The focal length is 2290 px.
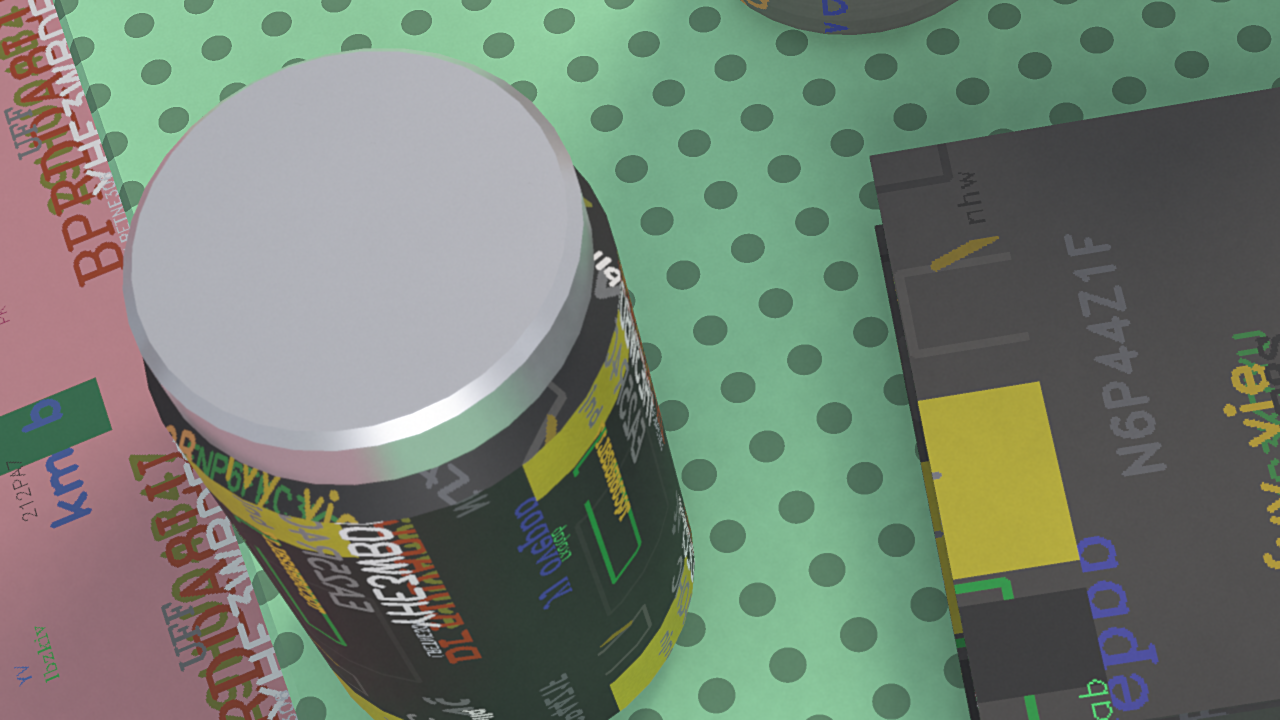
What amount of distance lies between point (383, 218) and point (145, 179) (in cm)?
18.7

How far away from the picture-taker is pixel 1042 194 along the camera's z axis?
1.450ft

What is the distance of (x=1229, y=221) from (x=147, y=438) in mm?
987

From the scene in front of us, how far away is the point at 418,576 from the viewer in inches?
13.77

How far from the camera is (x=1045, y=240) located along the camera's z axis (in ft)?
1.434

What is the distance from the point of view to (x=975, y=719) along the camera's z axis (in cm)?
42.1

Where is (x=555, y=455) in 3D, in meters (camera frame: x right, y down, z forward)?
(-0.013, 0.014, 0.339)

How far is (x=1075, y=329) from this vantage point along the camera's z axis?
1.401 feet

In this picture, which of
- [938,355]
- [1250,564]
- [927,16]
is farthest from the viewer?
[927,16]

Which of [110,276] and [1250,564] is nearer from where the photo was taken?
[1250,564]

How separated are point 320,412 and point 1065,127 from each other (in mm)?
190

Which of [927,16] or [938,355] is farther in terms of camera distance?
[927,16]

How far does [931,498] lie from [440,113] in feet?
0.487

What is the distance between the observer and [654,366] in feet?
1.529

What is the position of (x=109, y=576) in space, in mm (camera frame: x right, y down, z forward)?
(-300, 122, 1294)

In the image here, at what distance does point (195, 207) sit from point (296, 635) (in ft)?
0.439

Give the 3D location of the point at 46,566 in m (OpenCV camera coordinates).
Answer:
(-0.338, 0.117, 1.302)

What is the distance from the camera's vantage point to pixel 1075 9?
19.47 inches

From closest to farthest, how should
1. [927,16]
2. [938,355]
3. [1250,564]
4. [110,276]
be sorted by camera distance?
[1250,564] < [938,355] < [927,16] < [110,276]

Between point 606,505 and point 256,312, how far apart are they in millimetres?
69

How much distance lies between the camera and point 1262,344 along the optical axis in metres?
0.421

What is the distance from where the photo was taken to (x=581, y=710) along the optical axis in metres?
0.414

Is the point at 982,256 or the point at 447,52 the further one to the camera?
the point at 447,52
